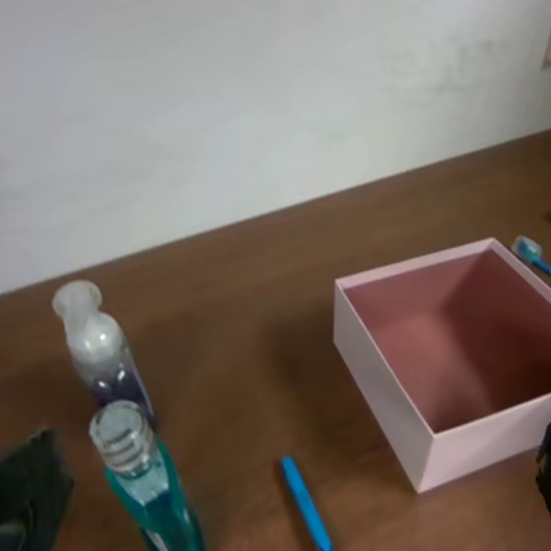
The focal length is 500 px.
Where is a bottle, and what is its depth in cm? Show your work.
Position in the image: (143, 476)
Edges: (117, 494), (173, 470)
Apparent span = sqrt((173 - 117)^2 + (494 - 470)^2) = 61 px
True span: about 3.8 cm
Depth = focal length * true span / apparent span = 500 * 3.8 / 61 = 31.1 cm
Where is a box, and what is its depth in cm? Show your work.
Position in the image: (479, 360)
Edges: (441, 251), (521, 450)
Apparent span = sqrt((521 - 441)^2 + (450 - 251)^2) = 214 px
True span: about 20.9 cm
Depth = focal length * true span / apparent span = 500 * 20.9 / 214 = 48.8 cm
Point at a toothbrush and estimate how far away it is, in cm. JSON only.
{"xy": [524, 245], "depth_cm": 66.2}
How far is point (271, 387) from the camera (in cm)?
51.4
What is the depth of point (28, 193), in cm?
58.8
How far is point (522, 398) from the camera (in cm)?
49.7
